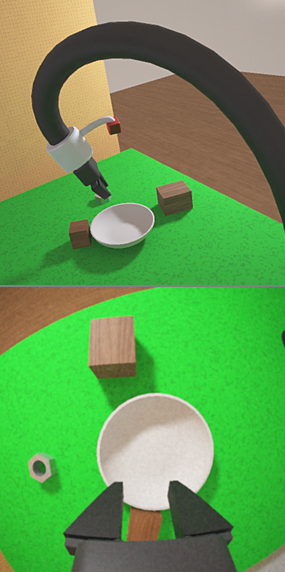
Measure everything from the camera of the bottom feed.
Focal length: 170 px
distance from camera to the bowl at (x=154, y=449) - 24.0 cm
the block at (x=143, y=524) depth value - 19.5 cm
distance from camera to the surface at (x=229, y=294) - 26.0 cm
